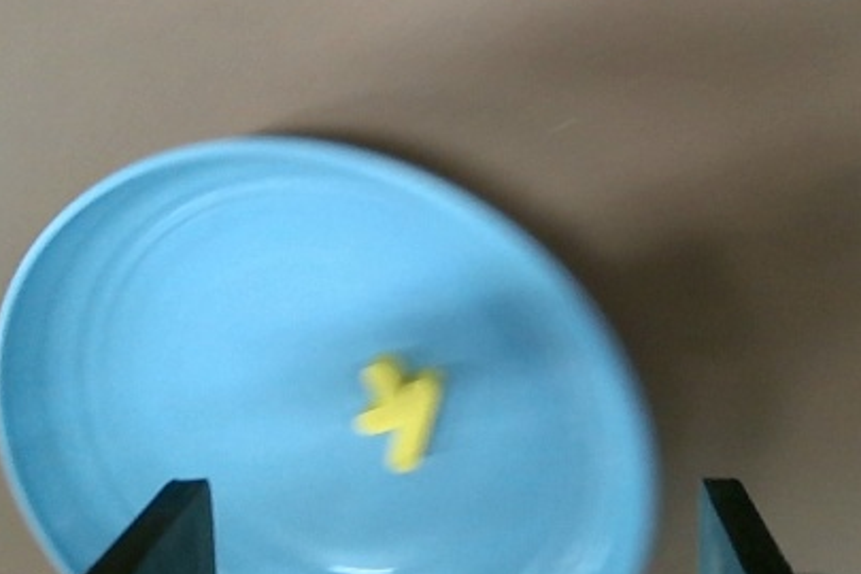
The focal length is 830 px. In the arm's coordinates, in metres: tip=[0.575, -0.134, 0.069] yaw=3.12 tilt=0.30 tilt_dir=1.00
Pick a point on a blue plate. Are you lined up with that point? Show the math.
Blue plate: at (198, 315)
Going straight down, the gripper lands at: (512, 327)
Gap right in the picture ~ -0.096 m
Gap up in the picture ~ -0.004 m
Picture right, in the arm's axes = (cos(yaw), sin(yaw)) = (cos(3.12), sin(3.12)) = (-1.000, 0.022)
Picture up, in the arm's axes = (-sin(yaw), cos(yaw)) = (-0.022, -1.000)
Move = gap right * picture right + gap up * picture up = -0.096 * (-1.000, 0.022) + (-0.004) * (-0.022, -1.000) = (0.096, 0.002) m
New position = tip + move = (0.575, -0.134) + (0.096, 0.002) = (0.671, -0.132) m
Length of the move = sqrt(0.096**2 + 0.002**2) = 0.096 m
Lined up (within 0.02 m)? 0.096 >= 0.02, so no
